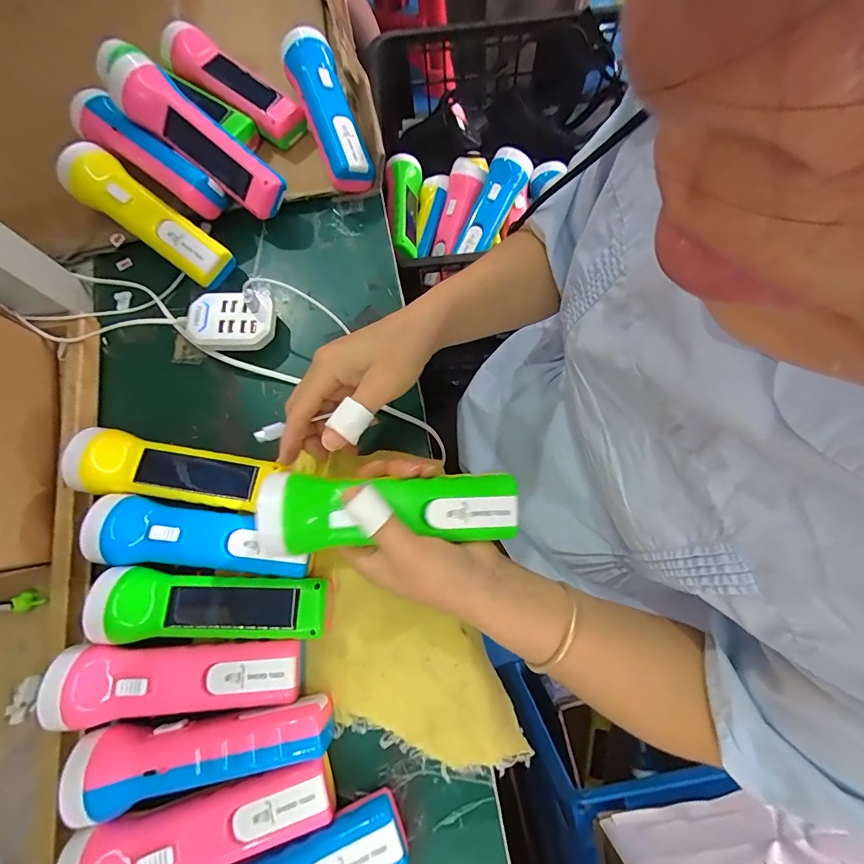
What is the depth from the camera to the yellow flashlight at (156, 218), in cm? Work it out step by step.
Opposite edges: (60, 152), (227, 277)
Actual span parallel to the image plane ≈ 20.0 cm
Span in the image = √((227 − 60)² + (277 − 152)²) = 209 px
Focal length ≈ 430 px
Depth = focal length × actual span ÷ span in the image = 430 × 20.0 ÷ 209 = 41.1 cm
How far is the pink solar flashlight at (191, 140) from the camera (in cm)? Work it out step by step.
Opposite edges: (98, 50), (278, 212)
Actual span parallel to the image plane ≈ 22.9 cm
Span in the image = √((278 − 98)² + (212 − 50)²) = 242 px
Depth = focal length × actual span ÷ span in the image = 430 × 22.9 ÷ 242 = 40.7 cm
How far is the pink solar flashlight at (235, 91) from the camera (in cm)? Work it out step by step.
Opposite edges: (163, 30), (303, 135)
Actual span parallel to the image plane ≈ 18.2 cm
Span in the image = √((303 − 163)² + (135 − 30)²) = 175 px
Depth = focal length × actual span ÷ span in the image = 430 × 18.2 ÷ 175 = 44.7 cm
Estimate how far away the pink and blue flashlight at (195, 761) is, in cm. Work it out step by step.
Opposite edges: (58, 788), (332, 706)
Actual span parallel to the image plane ≈ 19.6 cm
Span in the image = √((332 − 58)² + (788 − 706)²) = 286 px
Depth = focal length × actual span ÷ span in the image = 430 × 19.6 ÷ 286 = 29.5 cm
